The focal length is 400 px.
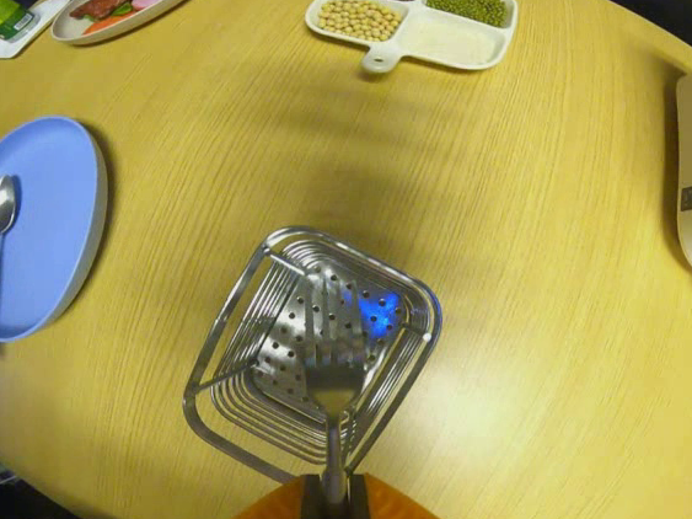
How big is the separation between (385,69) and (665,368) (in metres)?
0.319

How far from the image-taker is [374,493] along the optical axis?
0.110 m

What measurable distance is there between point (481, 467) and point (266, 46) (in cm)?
39.8

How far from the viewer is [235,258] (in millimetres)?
255

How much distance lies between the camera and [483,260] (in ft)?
0.801

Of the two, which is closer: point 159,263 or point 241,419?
point 241,419

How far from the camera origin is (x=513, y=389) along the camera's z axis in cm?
22.6

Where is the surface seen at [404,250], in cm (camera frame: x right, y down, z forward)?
(3.6, -0.7, 24.9)

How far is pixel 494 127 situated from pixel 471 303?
0.477 ft

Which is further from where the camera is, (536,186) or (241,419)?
(536,186)

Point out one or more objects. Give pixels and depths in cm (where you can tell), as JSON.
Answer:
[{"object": "wooden table", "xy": [526, 273], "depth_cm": 24.1}, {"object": "wire holder", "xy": [311, 352]}, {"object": "spoon", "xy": [3, 206]}, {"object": "blue plate", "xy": [53, 223], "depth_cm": 26.5}]

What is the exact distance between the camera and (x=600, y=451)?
21.2cm

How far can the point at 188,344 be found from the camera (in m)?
0.246

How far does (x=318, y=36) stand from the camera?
0.288m

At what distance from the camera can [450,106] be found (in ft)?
0.875

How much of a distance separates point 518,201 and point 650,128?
176mm

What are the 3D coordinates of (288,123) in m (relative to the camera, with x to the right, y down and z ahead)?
(-0.040, -0.113, 0.272)
